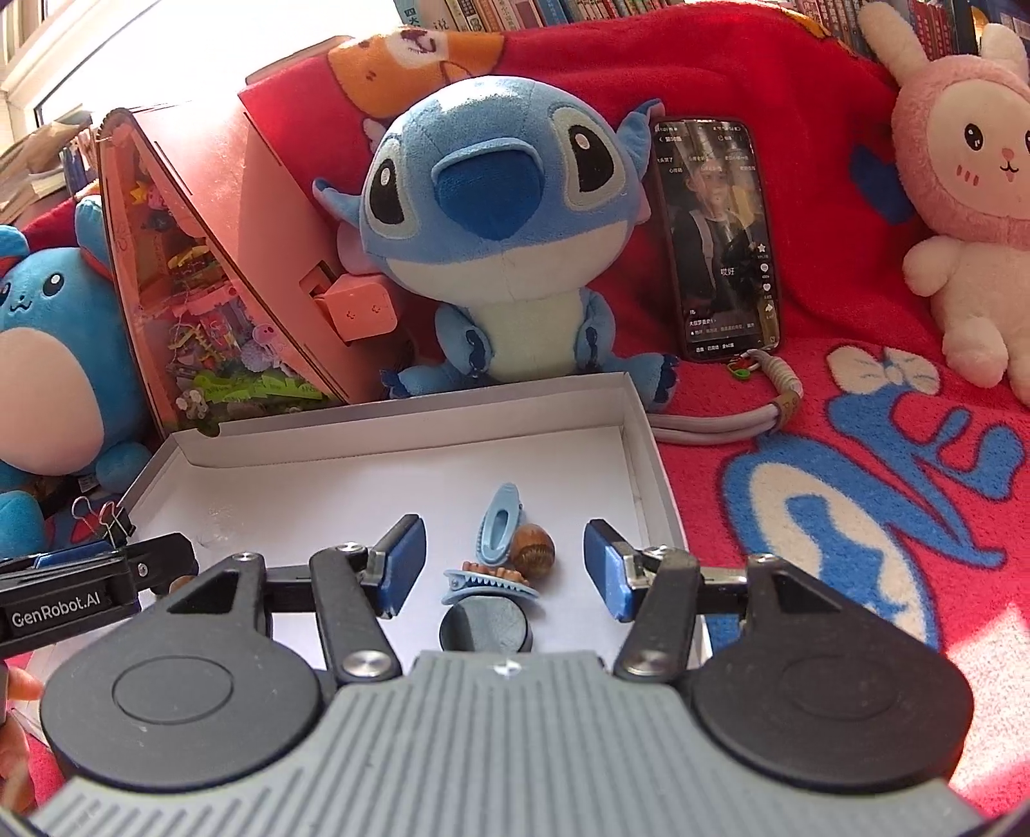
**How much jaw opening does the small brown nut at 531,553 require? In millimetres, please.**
18 millimetres.

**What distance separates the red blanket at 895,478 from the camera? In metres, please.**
0.178 metres.

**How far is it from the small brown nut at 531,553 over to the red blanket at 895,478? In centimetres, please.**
18.4 centimetres.

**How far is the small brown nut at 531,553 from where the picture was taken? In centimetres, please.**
17.7 centimetres.

